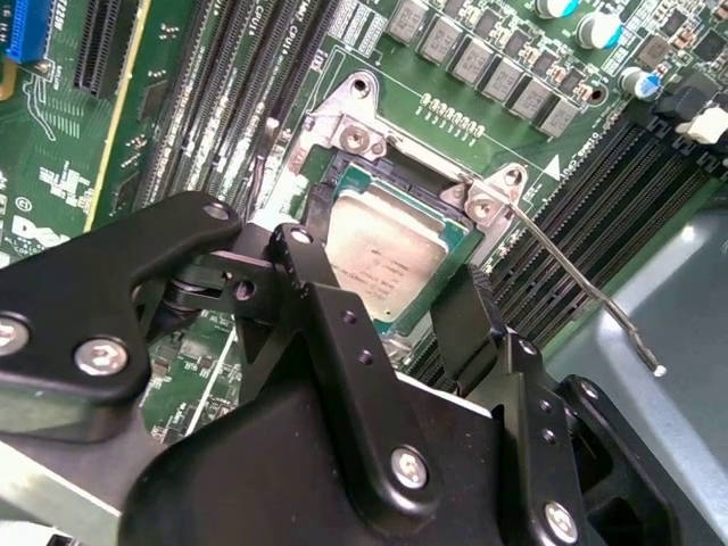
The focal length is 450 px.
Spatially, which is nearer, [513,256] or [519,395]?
[519,395]

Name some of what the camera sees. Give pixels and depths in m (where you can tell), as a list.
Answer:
- cpu (381, 250): 0.151 m
- thin wire locking lever (582, 284)

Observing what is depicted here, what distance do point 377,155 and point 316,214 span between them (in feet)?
0.086

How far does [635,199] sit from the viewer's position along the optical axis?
146 mm

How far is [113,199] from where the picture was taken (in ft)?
0.410

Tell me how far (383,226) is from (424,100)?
0.040 m

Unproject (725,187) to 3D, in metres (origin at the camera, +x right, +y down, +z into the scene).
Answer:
(0.116, -0.026, 0.143)

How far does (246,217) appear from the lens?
0.151 meters

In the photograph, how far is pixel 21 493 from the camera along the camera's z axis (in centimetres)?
5.7

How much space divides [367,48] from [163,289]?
8.5cm

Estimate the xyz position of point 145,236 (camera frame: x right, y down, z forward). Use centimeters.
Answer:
(-4.3, -0.7, 8.8)

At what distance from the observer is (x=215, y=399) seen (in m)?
0.200

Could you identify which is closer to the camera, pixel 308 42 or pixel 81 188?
pixel 308 42

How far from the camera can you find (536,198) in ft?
0.488

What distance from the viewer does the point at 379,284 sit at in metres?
0.157

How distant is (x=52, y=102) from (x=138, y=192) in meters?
0.035

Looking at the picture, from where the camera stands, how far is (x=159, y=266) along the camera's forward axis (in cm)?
8.5

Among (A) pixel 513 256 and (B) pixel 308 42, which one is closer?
(B) pixel 308 42
